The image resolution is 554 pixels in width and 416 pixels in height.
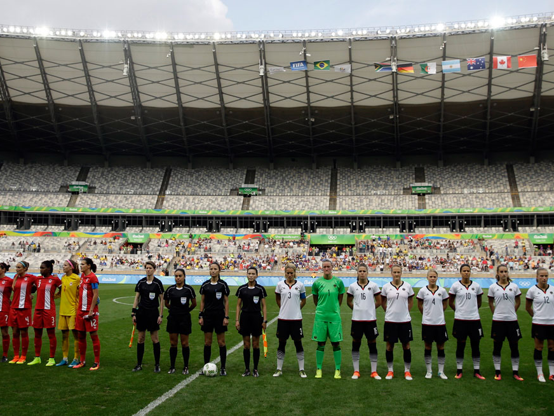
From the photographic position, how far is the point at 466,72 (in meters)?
42.3

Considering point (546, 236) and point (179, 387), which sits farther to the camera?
point (546, 236)

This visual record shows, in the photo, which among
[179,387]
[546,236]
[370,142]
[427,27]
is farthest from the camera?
[370,142]

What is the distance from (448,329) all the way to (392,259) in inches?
1145

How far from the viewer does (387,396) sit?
767cm

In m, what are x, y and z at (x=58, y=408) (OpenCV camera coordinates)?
(-3.18, 2.91, 6.79)

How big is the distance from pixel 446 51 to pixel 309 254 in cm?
2204

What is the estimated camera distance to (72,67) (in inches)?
1680

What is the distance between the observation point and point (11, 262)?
141 feet

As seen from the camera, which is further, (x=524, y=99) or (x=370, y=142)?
(x=370, y=142)

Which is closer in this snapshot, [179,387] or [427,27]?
[179,387]

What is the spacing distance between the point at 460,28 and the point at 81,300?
3853 cm

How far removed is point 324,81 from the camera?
44.2m

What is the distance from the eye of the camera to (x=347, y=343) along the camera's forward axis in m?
12.7

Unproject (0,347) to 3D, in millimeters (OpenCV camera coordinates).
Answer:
(-6701, 3381, 11247)

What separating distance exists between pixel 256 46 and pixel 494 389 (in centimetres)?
3737

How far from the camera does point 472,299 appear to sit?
8917 mm

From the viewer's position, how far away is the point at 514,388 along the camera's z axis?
27.1 ft

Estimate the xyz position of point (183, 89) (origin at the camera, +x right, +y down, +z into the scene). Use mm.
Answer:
(-9053, -11496, 45516)

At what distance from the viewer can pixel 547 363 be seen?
32.9 ft

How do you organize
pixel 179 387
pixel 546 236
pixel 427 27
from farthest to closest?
pixel 546 236, pixel 427 27, pixel 179 387

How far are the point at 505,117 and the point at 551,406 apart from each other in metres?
47.2

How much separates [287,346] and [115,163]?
55.5 meters
